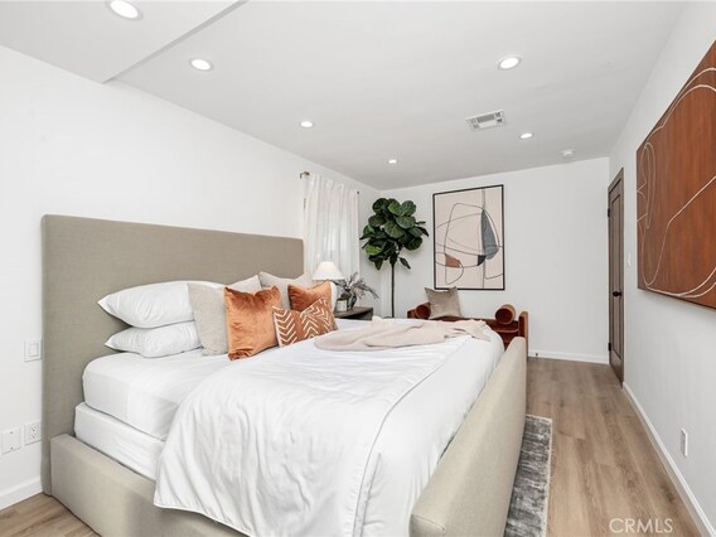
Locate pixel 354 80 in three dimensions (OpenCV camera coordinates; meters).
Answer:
(-0.02, -1.26, 2.39)

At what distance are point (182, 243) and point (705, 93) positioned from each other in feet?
9.87

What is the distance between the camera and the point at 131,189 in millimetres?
2423

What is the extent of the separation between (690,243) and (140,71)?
3191 mm

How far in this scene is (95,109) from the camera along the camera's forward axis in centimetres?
224

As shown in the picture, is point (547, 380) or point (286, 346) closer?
point (286, 346)

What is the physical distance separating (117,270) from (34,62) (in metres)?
1.21

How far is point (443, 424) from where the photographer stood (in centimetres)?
123

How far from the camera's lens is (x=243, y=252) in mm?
3089

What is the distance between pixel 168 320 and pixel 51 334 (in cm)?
57

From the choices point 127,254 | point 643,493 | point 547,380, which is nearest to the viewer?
point 643,493

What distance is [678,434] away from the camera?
190 centimetres

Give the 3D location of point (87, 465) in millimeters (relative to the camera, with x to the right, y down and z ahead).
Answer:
(-1277, 932, 1706)

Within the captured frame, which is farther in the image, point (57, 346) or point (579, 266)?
point (579, 266)

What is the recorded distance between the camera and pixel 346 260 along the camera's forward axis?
462 centimetres

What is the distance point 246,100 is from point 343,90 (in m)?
0.74

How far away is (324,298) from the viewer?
9.07 ft

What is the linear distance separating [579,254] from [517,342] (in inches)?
96.3

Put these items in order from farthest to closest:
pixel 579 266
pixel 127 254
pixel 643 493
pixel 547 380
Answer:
pixel 579 266
pixel 547 380
pixel 127 254
pixel 643 493

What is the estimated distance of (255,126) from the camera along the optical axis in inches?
124

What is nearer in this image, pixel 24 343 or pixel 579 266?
pixel 24 343

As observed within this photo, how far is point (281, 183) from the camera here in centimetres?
370

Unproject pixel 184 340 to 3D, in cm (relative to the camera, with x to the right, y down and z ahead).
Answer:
(-101, 42, 210)
